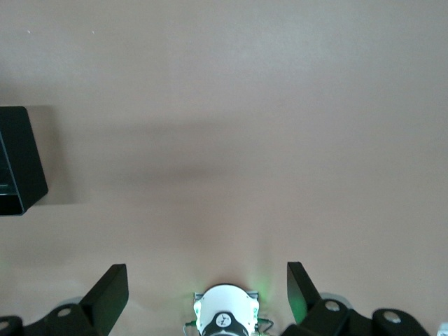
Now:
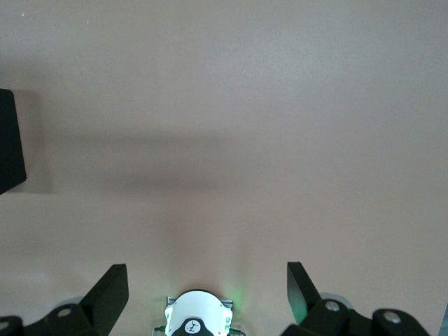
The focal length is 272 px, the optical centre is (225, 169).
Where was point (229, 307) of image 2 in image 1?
[255, 298]
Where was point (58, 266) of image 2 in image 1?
[87, 272]
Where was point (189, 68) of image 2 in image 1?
[198, 68]
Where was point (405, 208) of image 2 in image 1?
[423, 188]
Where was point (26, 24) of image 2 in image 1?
[33, 40]
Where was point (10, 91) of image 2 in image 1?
[24, 107]
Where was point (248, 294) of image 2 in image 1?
[273, 283]
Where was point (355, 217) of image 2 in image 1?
[374, 201]
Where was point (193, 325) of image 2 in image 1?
[224, 318]
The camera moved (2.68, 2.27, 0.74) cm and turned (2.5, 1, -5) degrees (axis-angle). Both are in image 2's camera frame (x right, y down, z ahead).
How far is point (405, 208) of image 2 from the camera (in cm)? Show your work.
Same point in image 1: (423, 188)
Lens distortion: small
Without the rotation = (423, 188) rotated by (-2.5, -1, 5) degrees = (414, 217)
Disparity in x = 414 - 405 = 9 px, too small to triangulate
Depth by eye: about 65.8 cm
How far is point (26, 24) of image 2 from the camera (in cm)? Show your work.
Same point in image 1: (33, 40)
Lens distortion: small
Without the rotation = (33, 40) rotated by (-2.5, -1, 5) degrees = (41, 37)
Disparity in x = 41 - 26 = 15 px
Pixels from centre = 41 - 225 = -184 px
Depth = (focal length * move right - pixels from centre * move ahead) / disparity = (272 * 2.68 - (-184) * 0.74) / 15 = (728.96 - (-136.16)) / 15 = 865.12 / 15 = 57.7 cm
